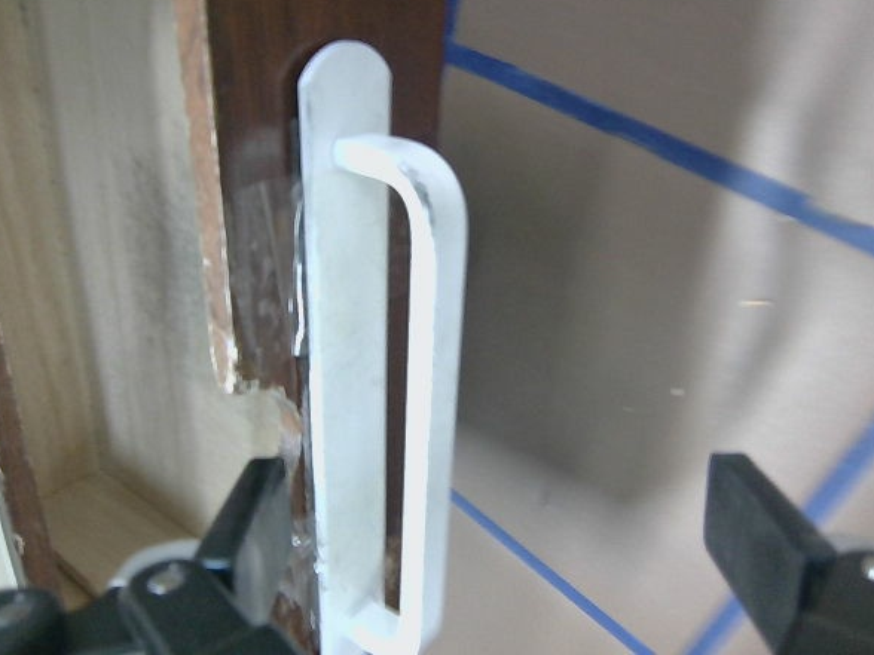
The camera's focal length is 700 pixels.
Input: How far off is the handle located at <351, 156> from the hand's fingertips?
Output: 77 millimeters
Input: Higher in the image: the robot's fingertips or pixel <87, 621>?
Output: the robot's fingertips
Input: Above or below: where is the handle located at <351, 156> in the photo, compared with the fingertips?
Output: above
